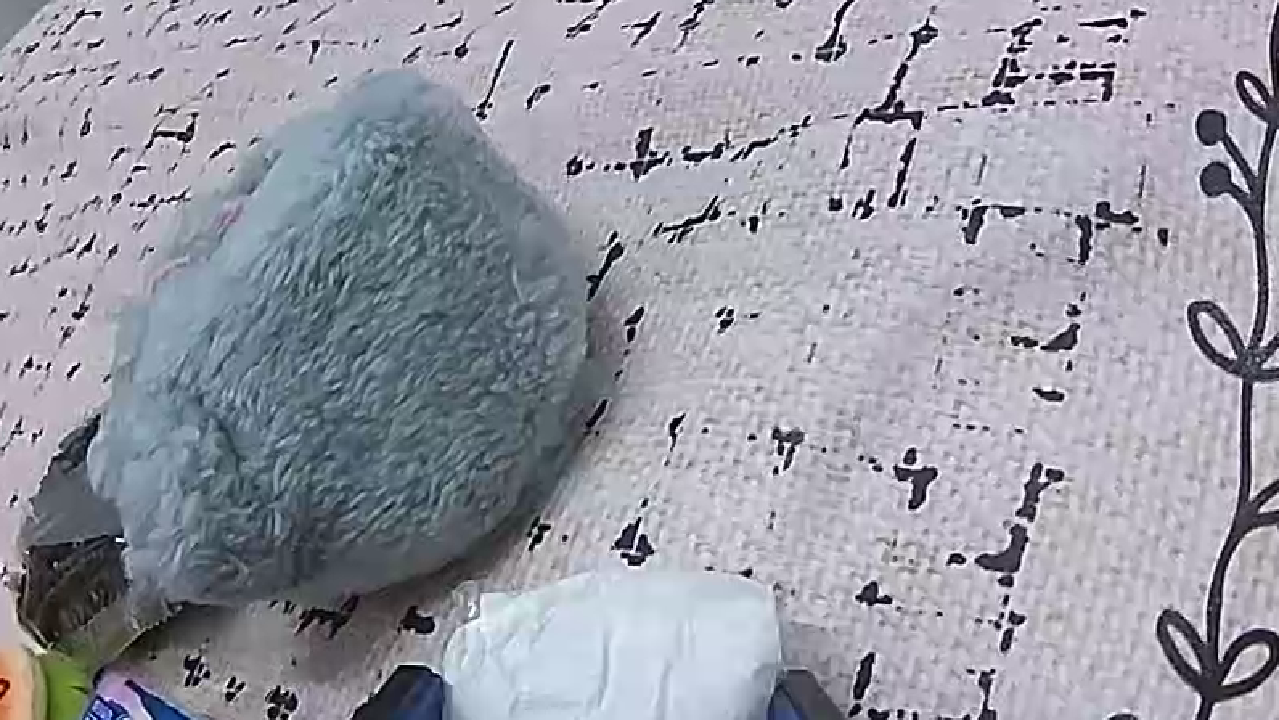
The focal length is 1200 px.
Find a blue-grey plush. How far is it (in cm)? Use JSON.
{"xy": [351, 359], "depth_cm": 17.6}
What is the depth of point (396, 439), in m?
0.178
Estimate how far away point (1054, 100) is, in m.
0.184
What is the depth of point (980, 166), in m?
0.185
